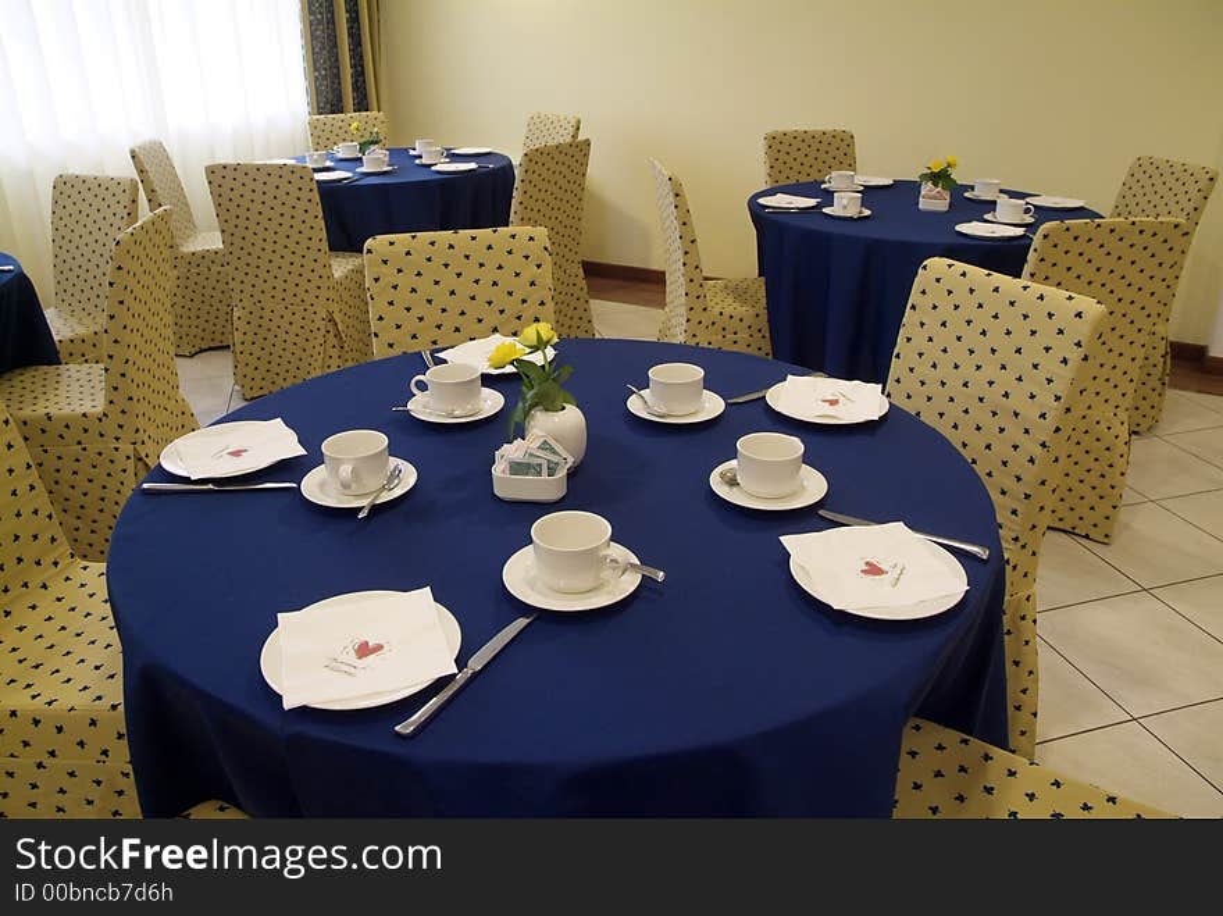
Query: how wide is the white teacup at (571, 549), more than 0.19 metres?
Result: no
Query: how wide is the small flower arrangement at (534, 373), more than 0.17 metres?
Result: no
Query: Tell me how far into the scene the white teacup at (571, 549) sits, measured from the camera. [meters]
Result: 1.45 metres
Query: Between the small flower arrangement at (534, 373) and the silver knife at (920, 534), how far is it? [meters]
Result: 0.53 metres
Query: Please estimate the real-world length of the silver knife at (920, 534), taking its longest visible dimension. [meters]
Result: 0.21 metres
